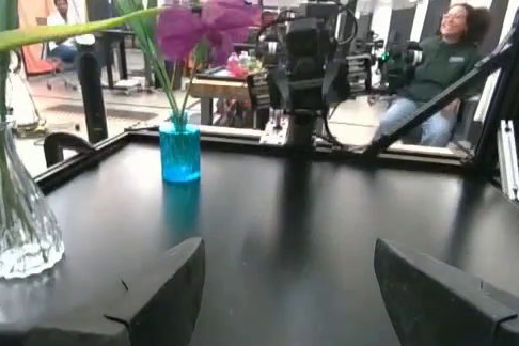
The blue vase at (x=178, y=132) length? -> My estimate is 9.9 centimeters.
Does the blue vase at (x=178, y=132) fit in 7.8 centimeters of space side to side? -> yep
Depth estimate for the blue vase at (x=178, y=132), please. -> Roughly 53.2 centimeters from the viewpoint.
